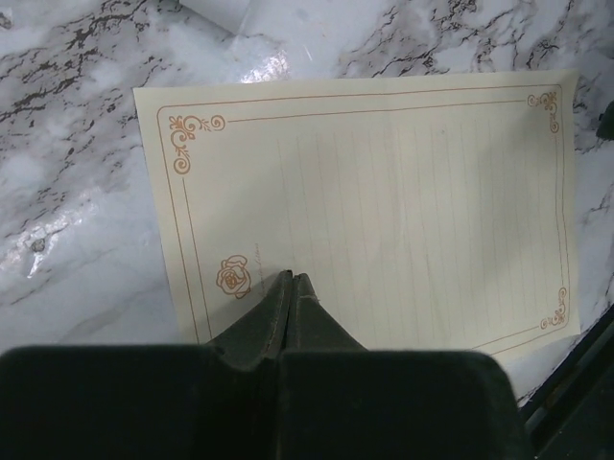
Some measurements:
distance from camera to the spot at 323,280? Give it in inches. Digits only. 6.3
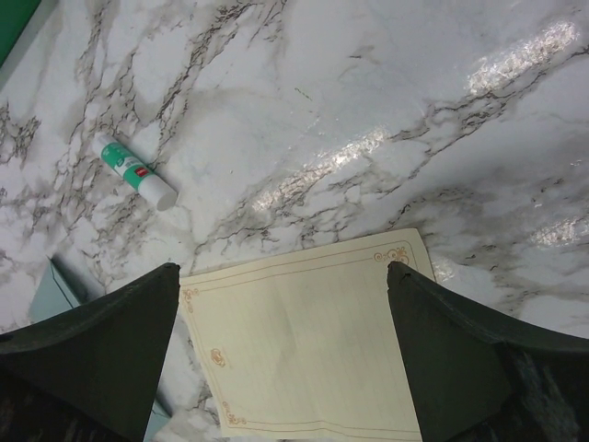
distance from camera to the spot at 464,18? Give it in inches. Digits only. 6.7
